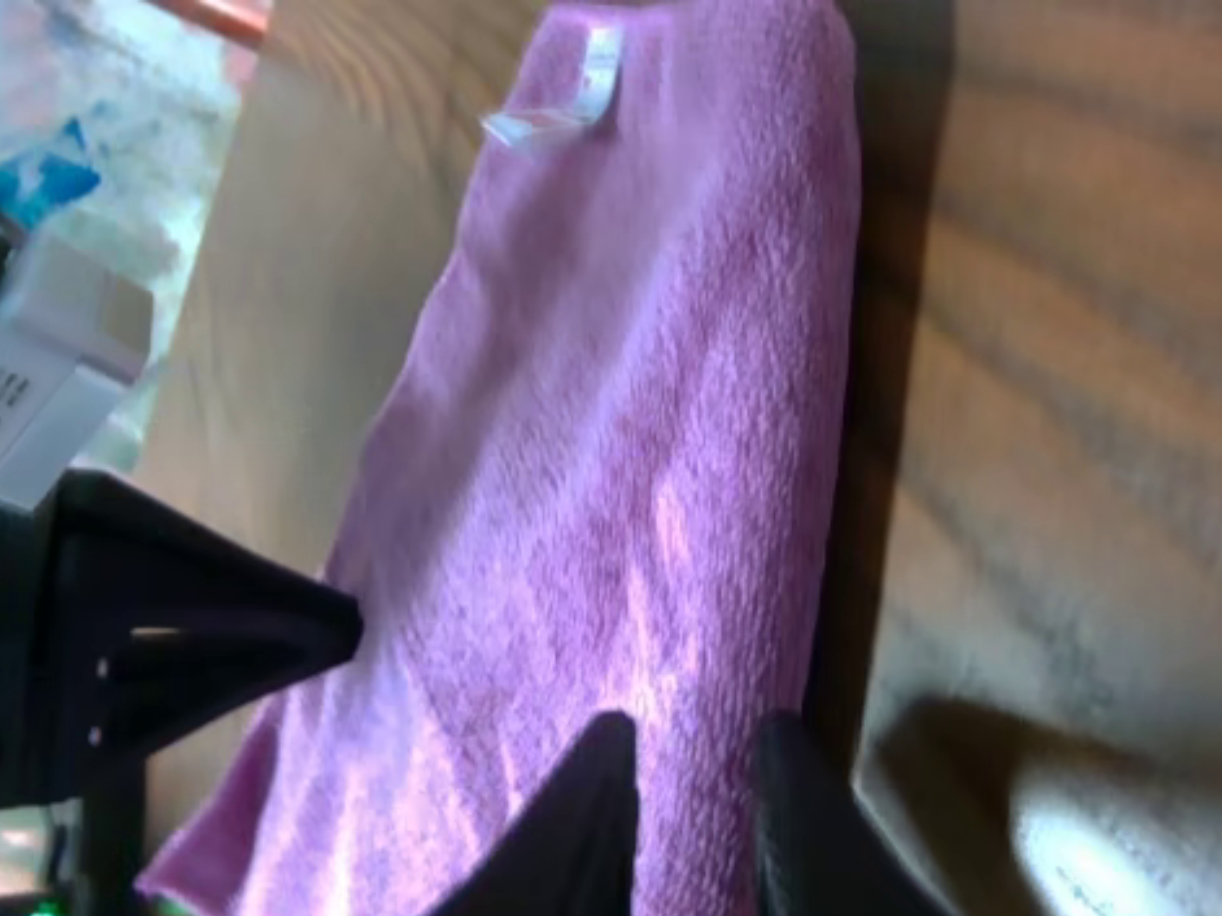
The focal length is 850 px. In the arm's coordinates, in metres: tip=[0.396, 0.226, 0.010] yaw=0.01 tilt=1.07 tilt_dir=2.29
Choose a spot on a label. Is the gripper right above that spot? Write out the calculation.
Label: pixel (546, 125)
Spot straight below the gripper: (745, 769)
Offset right in the picture ≈ -0.062 m
Offset up in the picture ≈ 0.131 m
Picture right, in the arm's axes = (cos(yaw), sin(yaw)) = (cos(0.01), sin(0.01)) = (1.000, 0.010)
Picture up, in the arm's axes = (-sin(yaw), cos(yaw)) = (-0.010, 1.000)
Move = offset right · picture right + offset up · picture up = -0.062 · (1.000, 0.010) + 0.131 · (-0.010, 1.000) = (-0.063, 0.130) m
Goal = tip + move = (0.396, 0.226) + (-0.063, 0.130) = (0.333, 0.356) m
Distance to move = √((-0.063)² + 0.130²) = 0.144 m
Lined up (within 0.02 m)? 0.144 ≥ 0.02, so no
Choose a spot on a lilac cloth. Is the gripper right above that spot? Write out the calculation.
Lilac cloth: pixel (579, 554)
Spot straight below the gripper: (745, 769)
Offset right in the picture ≈ -0.040 m
Offset up in the picture ≈ 0.032 m
Picture right, in the arm's axes = (cos(yaw), sin(yaw)) = (cos(0.01), sin(0.01)) = (1.000, 0.010)
Picture up, in the arm's axes = (-sin(yaw), cos(yaw)) = (-0.010, 1.000)
Move = offset right · picture right + offset up · picture up = -0.040 · (1.000, 0.010) + 0.032 · (-0.010, 1.000) = (-0.040, 0.032) m
Goal = tip + move = (0.396, 0.226) + (-0.040, 0.032) = (0.356, 0.258) m
Distance to move = √((-0.040)² + 0.032²) = 0.051 m
Lined up (within 0.02 m)? 0.051 ≥ 0.02, so no
